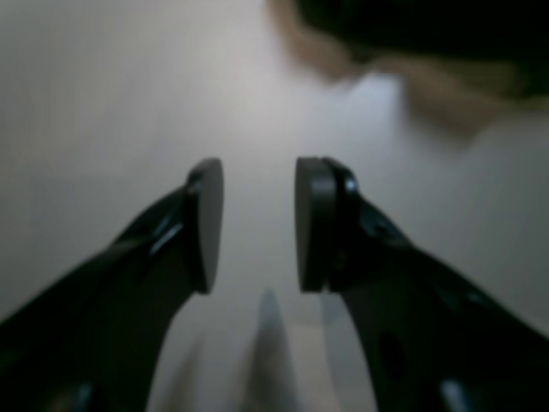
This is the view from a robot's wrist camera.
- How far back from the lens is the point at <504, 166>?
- 14.9cm
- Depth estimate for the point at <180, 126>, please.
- 18.5cm
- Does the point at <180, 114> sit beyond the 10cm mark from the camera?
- yes
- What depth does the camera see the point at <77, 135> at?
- 19.7cm
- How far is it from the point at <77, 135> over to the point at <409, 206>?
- 20.2cm
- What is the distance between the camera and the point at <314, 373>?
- 13.9cm
